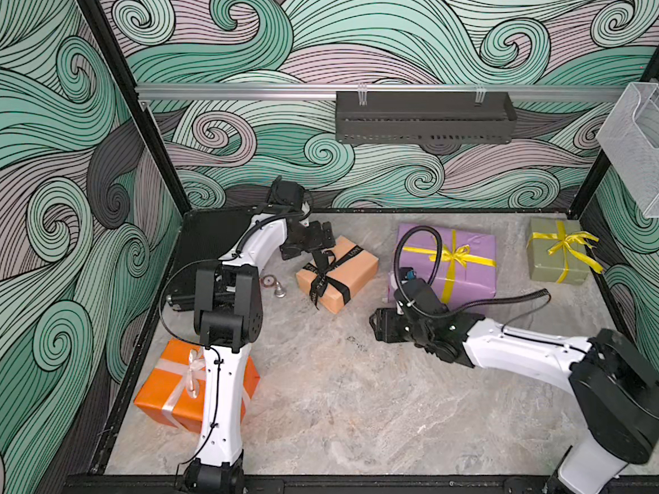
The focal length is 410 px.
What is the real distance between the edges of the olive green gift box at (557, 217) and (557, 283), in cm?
19.0
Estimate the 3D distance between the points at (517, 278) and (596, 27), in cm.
59.5
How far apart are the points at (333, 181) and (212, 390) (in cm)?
70.7
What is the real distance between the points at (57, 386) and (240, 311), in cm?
43.3
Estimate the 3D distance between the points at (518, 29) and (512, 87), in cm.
13.4
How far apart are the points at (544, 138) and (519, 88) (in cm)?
18.4
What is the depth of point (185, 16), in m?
0.86
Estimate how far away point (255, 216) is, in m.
0.79
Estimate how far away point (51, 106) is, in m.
0.74
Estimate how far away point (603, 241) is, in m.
1.15
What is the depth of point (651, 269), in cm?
96.5
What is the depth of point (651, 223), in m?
0.97
